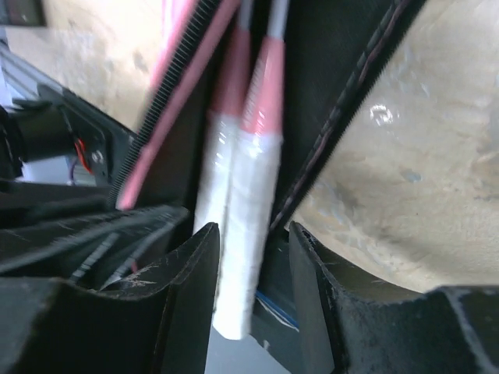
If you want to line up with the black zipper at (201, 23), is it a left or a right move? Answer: left
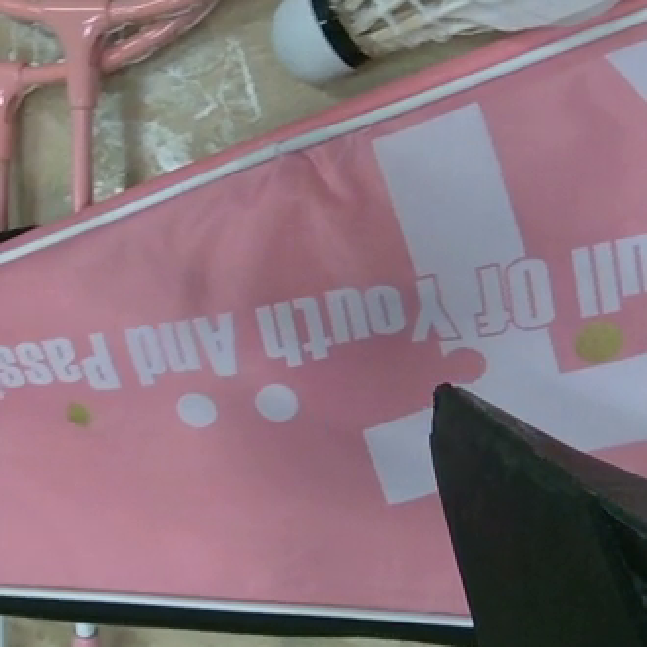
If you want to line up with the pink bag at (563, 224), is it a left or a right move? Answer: right
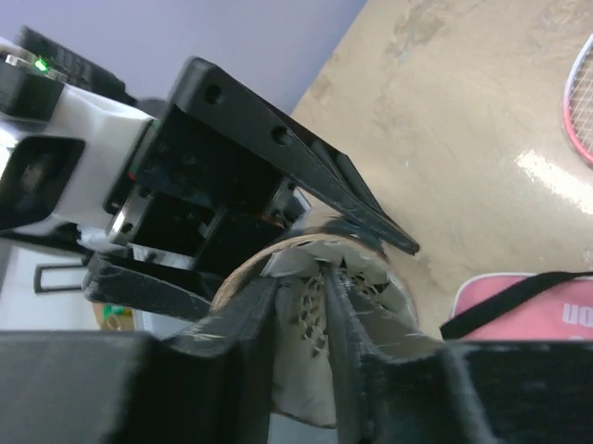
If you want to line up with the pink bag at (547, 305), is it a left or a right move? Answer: right
